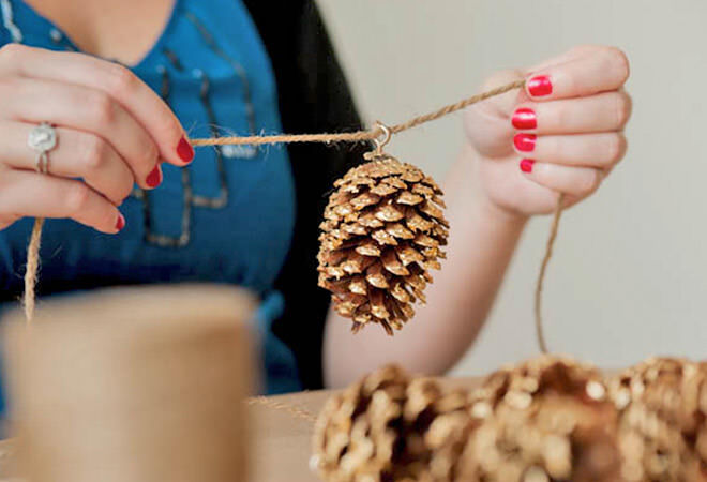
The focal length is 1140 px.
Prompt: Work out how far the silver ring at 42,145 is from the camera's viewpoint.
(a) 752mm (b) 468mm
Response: b

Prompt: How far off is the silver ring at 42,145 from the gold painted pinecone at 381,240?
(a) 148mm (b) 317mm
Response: a

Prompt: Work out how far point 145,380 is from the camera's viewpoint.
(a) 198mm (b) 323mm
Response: b

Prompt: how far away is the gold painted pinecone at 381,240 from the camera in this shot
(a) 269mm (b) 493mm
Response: b

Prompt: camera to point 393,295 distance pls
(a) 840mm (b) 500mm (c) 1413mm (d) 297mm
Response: b

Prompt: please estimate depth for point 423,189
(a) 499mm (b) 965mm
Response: a

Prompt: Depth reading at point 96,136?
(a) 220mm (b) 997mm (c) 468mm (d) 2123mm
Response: c

